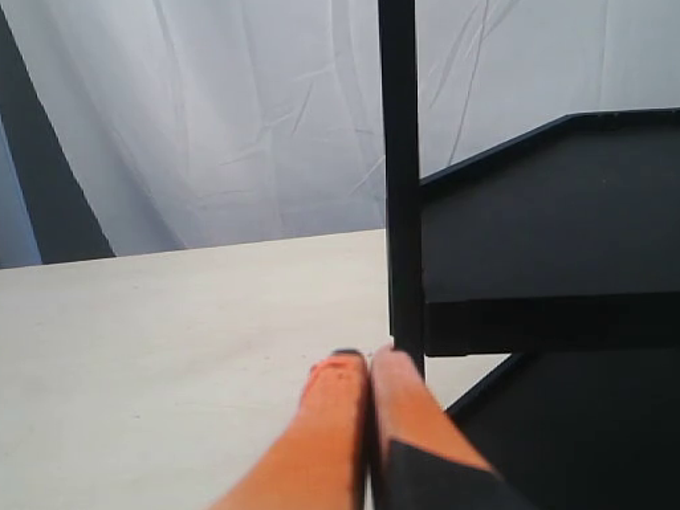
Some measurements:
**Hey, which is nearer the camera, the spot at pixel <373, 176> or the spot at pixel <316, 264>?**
the spot at pixel <316, 264>

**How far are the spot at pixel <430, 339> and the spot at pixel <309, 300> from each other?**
33.8 centimeters

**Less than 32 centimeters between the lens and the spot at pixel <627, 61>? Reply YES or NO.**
NO

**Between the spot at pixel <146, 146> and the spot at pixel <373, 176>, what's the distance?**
28.2 centimeters

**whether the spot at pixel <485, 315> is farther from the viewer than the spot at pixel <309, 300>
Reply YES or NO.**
NO

